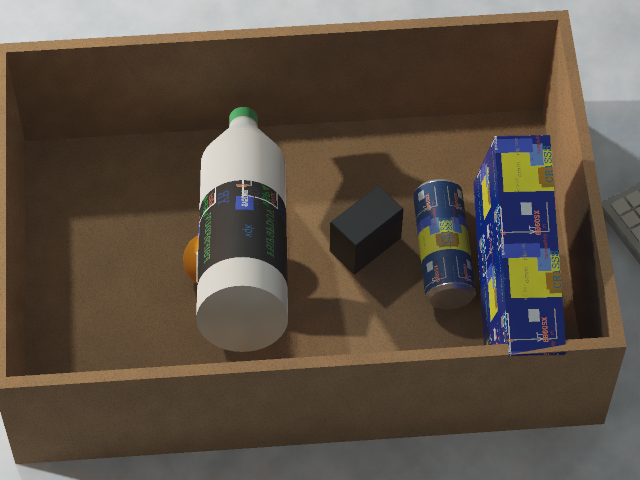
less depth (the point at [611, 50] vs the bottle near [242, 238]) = the bottle near [242, 238]
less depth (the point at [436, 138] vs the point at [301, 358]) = the point at [301, 358]
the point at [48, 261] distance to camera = 2.2 m
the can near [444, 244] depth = 2.1 m
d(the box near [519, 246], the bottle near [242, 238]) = 0.3 m
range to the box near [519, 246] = 2.0 m
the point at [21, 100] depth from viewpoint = 2.2 m
